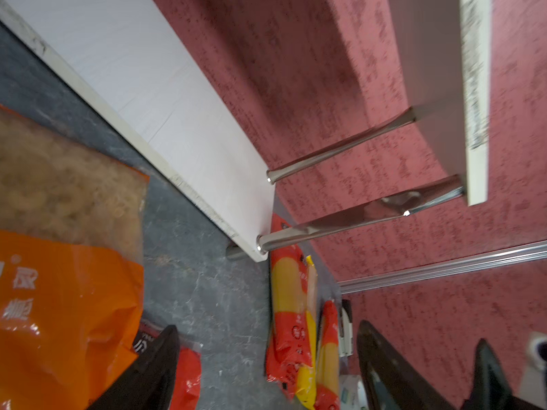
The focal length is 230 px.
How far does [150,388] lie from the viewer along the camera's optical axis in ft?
0.235

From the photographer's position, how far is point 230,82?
50.1 centimetres

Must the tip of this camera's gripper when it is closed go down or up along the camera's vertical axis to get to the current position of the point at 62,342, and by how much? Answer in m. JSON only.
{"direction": "down", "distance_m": 0.027}

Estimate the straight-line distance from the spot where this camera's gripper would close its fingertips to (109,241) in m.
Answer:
0.160

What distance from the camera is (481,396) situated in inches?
7.31

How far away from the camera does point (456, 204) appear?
64.6 centimetres

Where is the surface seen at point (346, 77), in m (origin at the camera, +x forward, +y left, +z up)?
(0.469, -0.146, 0.240)

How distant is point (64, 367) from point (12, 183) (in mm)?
113

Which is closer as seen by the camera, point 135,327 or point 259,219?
point 135,327

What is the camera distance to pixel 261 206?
16.07 inches

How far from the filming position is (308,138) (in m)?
0.565

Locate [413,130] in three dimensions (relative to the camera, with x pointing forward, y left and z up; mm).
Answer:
(522, -311, 155)

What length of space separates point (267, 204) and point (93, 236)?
291 mm

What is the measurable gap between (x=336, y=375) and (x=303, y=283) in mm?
223

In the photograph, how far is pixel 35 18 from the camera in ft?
0.576

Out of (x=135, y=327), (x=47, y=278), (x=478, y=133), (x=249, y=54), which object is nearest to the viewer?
(x=47, y=278)

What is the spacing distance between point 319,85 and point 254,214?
0.296 m

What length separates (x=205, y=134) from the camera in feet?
1.079

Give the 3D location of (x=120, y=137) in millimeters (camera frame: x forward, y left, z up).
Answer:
(281, 190, 78)

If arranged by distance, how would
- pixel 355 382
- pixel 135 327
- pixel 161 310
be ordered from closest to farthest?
pixel 135 327 → pixel 161 310 → pixel 355 382

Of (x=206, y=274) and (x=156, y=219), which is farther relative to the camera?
(x=206, y=274)

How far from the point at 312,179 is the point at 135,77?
1.560 ft

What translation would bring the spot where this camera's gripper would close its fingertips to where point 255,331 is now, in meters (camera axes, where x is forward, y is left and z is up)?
(0.299, 0.029, -0.152)

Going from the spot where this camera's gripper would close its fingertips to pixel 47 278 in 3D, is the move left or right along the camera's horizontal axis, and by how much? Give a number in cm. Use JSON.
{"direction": "left", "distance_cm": 13.5}

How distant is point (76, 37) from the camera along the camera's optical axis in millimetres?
201

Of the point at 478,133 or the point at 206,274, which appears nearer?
the point at 478,133

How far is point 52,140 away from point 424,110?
0.406 meters
